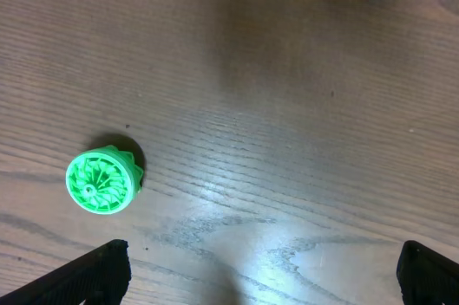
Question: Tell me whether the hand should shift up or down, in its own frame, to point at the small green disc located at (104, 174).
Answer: Shift down.

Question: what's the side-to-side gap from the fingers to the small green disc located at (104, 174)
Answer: 11.7 centimetres left or so.

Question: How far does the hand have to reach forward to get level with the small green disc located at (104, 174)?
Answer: The small green disc located at (104, 174): 11.3 centimetres.

